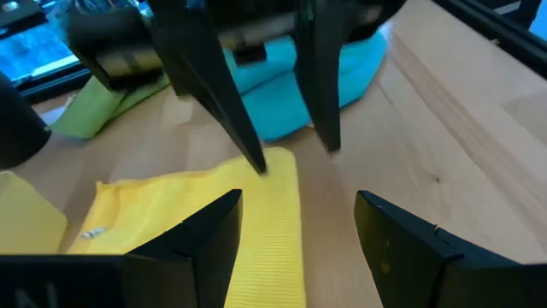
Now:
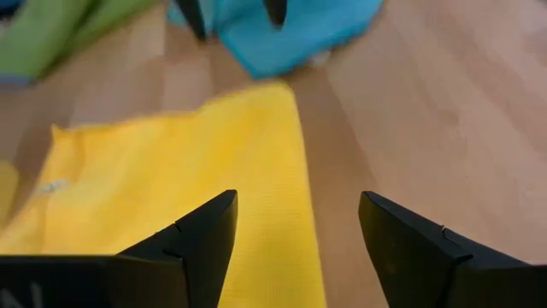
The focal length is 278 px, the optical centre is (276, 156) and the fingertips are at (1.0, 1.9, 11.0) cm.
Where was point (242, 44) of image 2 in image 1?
[256, 111]
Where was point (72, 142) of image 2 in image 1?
[110, 194]
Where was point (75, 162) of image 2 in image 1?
[112, 211]
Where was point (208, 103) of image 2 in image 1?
[222, 166]
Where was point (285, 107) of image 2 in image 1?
[286, 166]
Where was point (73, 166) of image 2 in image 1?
[110, 214]
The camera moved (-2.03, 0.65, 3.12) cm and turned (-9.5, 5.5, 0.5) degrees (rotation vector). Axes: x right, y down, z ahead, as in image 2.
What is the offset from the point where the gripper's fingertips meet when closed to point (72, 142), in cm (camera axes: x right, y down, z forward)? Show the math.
Match in image 1: (110, 194)
Lens distortion: small
With the camera's turn undone = (110, 194) rotated by (9.5, -5.5, -0.5) degrees = (73, 150)
Shift in y = 150 - 142 = 8 px, too small to triangulate
Depth by eye: about 21.2 cm
Right of the camera: about -15.8 cm
Down from the camera: about -1.1 cm
Offset = (right, down, depth) - fingertips = (-15.8, -1.1, 21.2) - (1.0, 1.9, 11.0) = (-16.8, -3.0, 10.2) cm
Between the fingers? no
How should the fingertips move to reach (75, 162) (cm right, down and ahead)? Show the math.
Match in image 1: (112, 211)
Lens distortion: small
With the camera's turn undone = (112, 211) rotated by (9.5, -5.5, -0.5) degrees = (78, 168)
Shift in y = 168 - 162 = 6 px, too small to triangulate
Depth by eye: about 20.4 cm
Right of the camera: about -14.9 cm
Down from the camera: about 0.4 cm
Offset = (right, down, depth) - fingertips = (-14.9, 0.4, 20.4) - (1.0, 1.9, 11.0) = (-15.9, -1.5, 9.4) cm
Between the fingers? no
